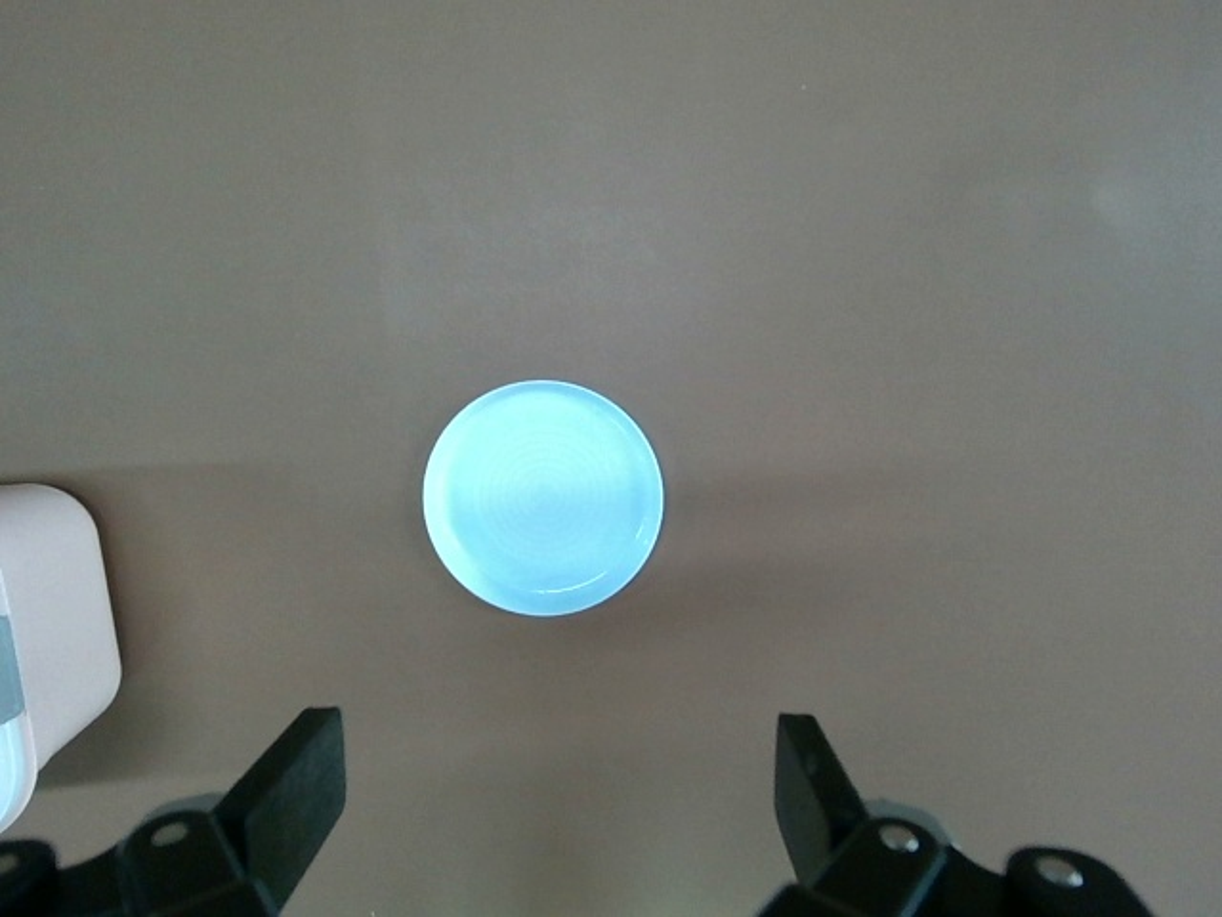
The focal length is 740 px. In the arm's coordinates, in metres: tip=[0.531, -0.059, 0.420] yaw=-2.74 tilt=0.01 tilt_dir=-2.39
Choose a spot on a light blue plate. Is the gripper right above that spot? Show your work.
Light blue plate: at (541, 476)
Spot straight below the gripper: (592, 477)
Offset right in the image ≈ -0.040 m
Offset up in the image ≈ 0.001 m
Image right, in the arm's axes = (cos(yaw), sin(yaw)) = (cos(-2.74), sin(-2.74)) = (-0.920, -0.391)
Image up, in the arm's axes = (-sin(yaw), cos(yaw)) = (0.391, -0.920)
Move = offset right × image right + offset up × image up = -0.040 × (-0.920, -0.391) + 0.001 × (0.391, -0.920) = (0.037, 0.015) m
Target = tip + move = (0.531, -0.059) + (0.037, 0.015) = (0.568, -0.044) m
Distance to move = √(0.037² + 0.015²) = 0.040 m
Lined up (within 0.02 m)? 0.040 ≥ 0.02, so no
